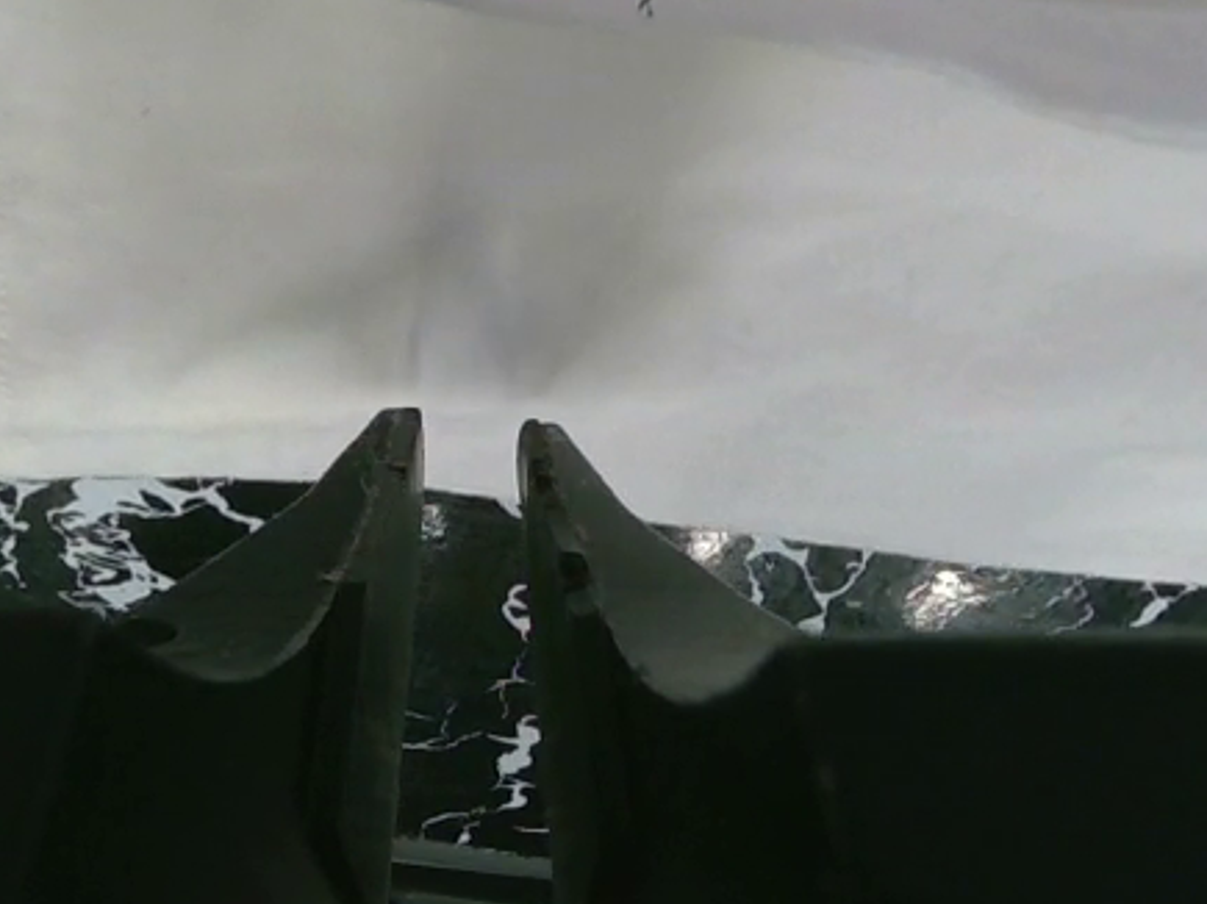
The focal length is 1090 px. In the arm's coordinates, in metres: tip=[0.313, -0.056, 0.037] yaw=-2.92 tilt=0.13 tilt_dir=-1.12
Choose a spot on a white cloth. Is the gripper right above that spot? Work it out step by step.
White cloth: at (983, 270)
Spot straight below the gripper: (475, 355)
Offset right in the image ≈ 0.068 m
Offset up in the image ≈ 0.023 m
Image right, in the arm's axes = (cos(yaw), sin(yaw)) = (cos(-2.92), sin(-2.92)) = (-0.976, -0.220)
Image up, in the arm's axes = (-sin(yaw), cos(yaw)) = (0.220, -0.976)
Move = offset right * image right + offset up * image up = 0.068 * (-0.976, -0.220) + 0.023 * (0.220, -0.976) = (-0.061, -0.037) m
Target = tip + move = (0.313, -0.056) + (-0.061, -0.037) = (0.252, -0.093) m
Distance to move = sqrt((-0.061)^2 + (-0.037)^2) = 0.071 m
Lined up (within 0.02 m)? 0.071 >= 0.02, so no
